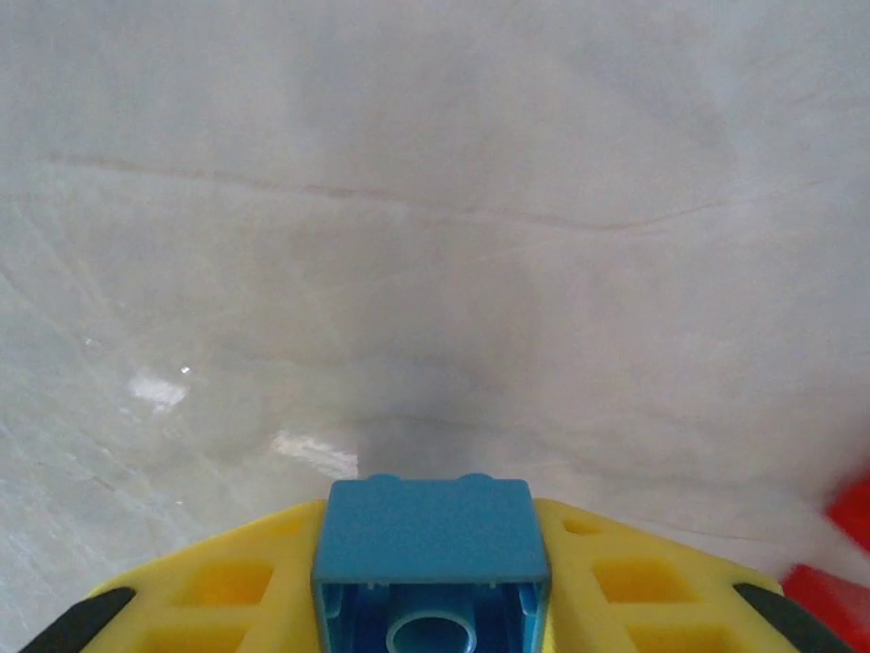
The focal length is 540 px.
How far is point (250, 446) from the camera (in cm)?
11.1
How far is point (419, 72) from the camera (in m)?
0.09
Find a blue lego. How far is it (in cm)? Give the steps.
Pixel: (430, 565)
Edges: (314, 563), (547, 563)
Apparent size = 547 - 314 = 233 px
True size ≈ 3.1 cm
Distance from the camera = focal length · true size / apparent size = 540 · 3.1 / 233 = 7.2 cm
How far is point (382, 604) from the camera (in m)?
0.08
